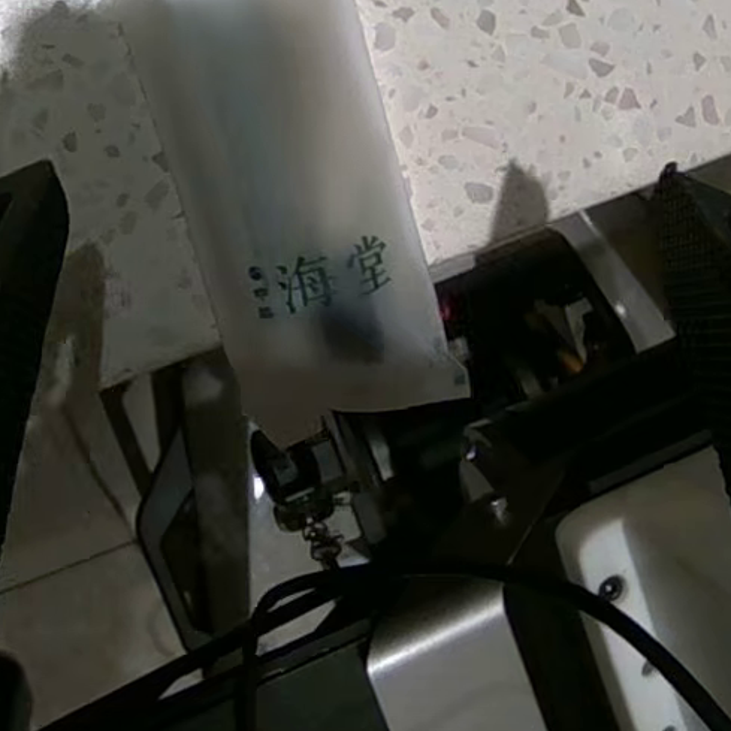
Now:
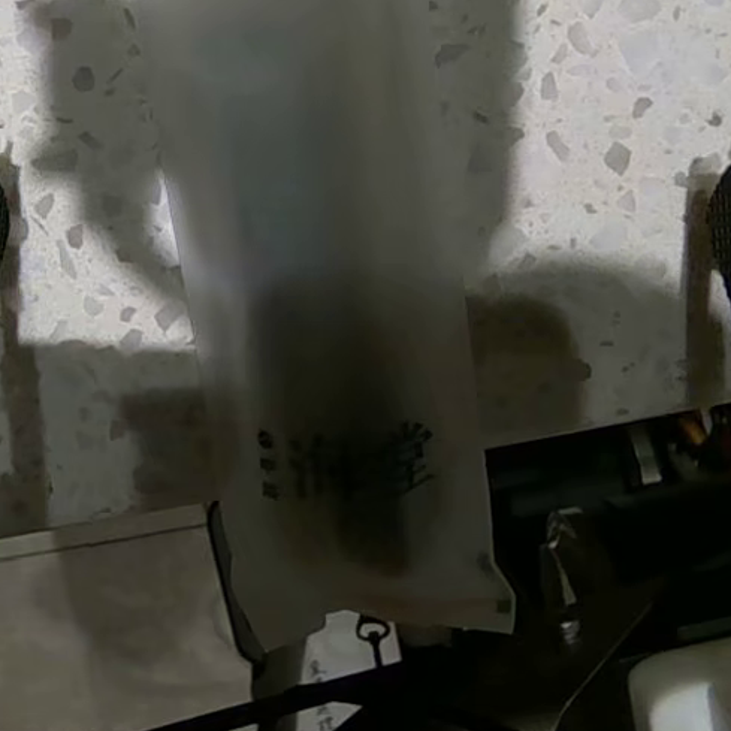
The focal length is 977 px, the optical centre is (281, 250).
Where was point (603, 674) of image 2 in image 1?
[533, 535]
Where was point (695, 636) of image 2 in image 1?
[604, 486]
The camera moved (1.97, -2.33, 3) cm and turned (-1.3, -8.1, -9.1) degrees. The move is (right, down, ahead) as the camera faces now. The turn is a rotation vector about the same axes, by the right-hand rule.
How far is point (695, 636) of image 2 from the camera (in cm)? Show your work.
Match in image 1: (604, 486)
Lens distortion: small
With the camera's turn undone = (604, 486) rotated by (1.3, 8.1, 9.1) degrees = (720, 537)
Disparity in y = 537 - 636 = -99 px
Pixels from centre = 537 - 250 = 287 px
Depth = (focal length * move down - pixels from centre * move ahead) / disparity = (977 * (-2.33) - 287 * 3) / (-99) = (-2276.41 - 861) / (-99) = -3137.41 / (-99) = 31.7 cm
